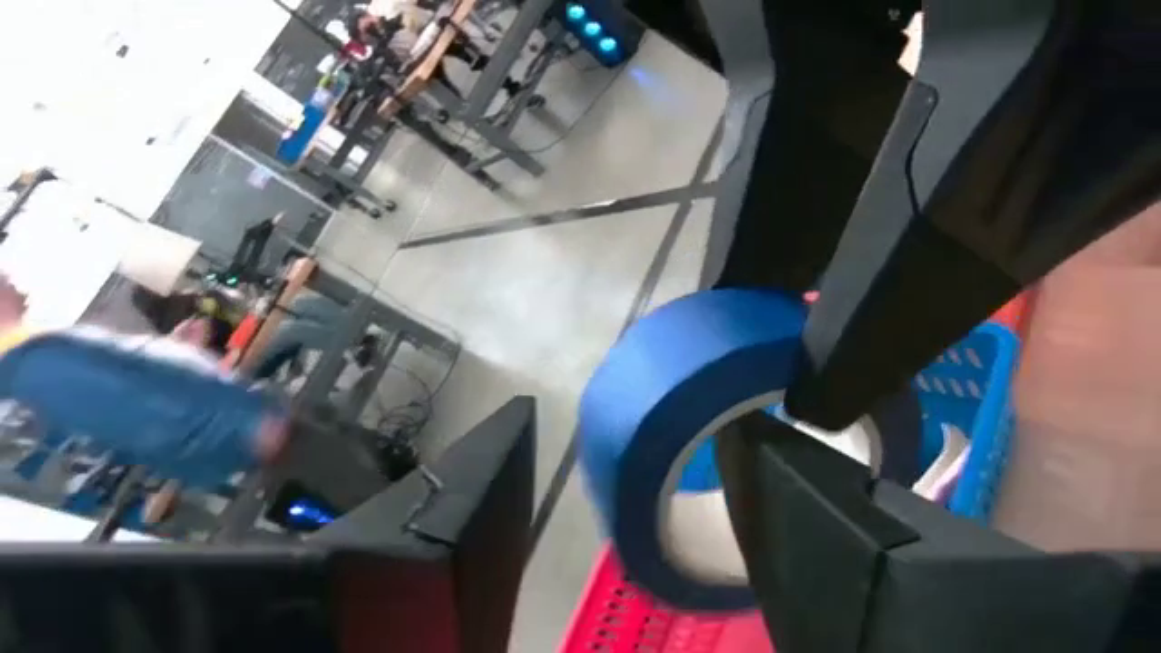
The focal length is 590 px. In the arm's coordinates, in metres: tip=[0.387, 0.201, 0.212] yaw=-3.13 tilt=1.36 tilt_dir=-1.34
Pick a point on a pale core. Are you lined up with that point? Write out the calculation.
Pale core: pixel (699, 517)
Where the gripper would land if lowered straight down: (639, 434)
Gap right in the picture ≈ -0.005 m (measured in the arm's xy plane; from this camera angle, the point appears right of the landing spot)
Gap up in the picture ≈ -0.004 m
Picture right, in the arm's axes = (cos(yaw), sin(yaw)) = (cos(-3.13), sin(-3.13)) = (-1.000, -0.012)
Picture up, in the arm's axes = (-sin(yaw), cos(yaw)) = (0.012, -1.000)
Move = gap right × picture right + gap up × picture up = -0.005 × (-1.000, -0.012) + (-0.004) × (0.012, -1.000) = (0.005, 0.004) m
Goal = tip + move = (0.387, 0.201) + (0.005, 0.004) = (0.392, 0.205) m
Length of the move = √(0.005² + 0.004²) = 0.006 m
Lined up (within 0.02 m)? 0.006 < 0.02, so yes
